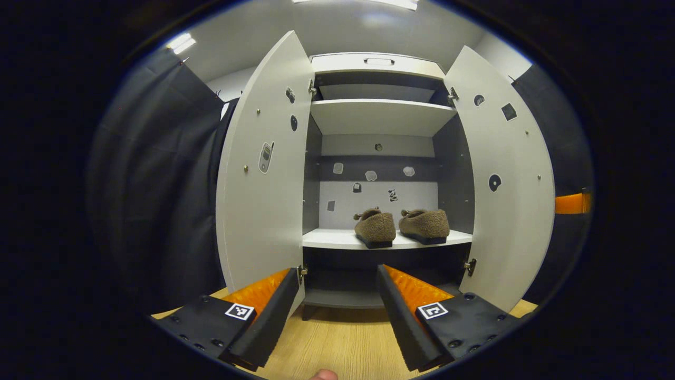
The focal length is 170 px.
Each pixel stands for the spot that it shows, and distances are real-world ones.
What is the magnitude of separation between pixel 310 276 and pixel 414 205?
51.5 cm

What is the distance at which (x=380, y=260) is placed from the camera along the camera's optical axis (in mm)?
626

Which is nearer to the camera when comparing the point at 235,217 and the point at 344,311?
the point at 235,217

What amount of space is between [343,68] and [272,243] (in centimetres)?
64.2

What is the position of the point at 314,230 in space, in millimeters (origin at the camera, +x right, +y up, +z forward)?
(-75, -154, 555)

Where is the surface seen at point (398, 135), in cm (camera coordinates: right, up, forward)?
(26.1, 26.7, 64.7)

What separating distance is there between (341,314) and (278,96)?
0.713 meters

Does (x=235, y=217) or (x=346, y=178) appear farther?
(x=346, y=178)

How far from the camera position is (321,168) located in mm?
677

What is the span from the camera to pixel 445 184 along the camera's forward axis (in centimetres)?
54.9

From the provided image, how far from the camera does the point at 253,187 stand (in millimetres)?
218

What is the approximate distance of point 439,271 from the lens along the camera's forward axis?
50.6 cm

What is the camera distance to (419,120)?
1.645 feet

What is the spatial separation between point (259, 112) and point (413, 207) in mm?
636

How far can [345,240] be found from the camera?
1.338 feet

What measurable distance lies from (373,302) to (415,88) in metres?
0.881

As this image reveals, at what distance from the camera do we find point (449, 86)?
371 mm

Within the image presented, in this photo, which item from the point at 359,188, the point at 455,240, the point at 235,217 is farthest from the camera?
the point at 359,188

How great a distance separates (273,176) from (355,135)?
0.495 meters

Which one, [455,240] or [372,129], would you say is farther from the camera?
[372,129]

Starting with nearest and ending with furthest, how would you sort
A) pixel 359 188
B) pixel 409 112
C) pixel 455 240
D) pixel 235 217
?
pixel 235 217 < pixel 455 240 < pixel 409 112 < pixel 359 188

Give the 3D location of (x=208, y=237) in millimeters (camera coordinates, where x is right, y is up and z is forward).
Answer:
(-777, -318, 766)

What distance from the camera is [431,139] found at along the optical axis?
24.78 inches
